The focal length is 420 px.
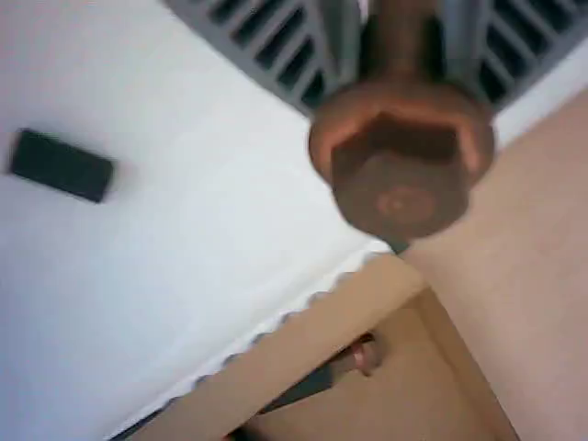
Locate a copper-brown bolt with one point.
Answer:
[400,175]

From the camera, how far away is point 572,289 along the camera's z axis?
0.294 m

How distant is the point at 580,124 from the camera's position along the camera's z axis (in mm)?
317

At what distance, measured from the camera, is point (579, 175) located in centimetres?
31.1
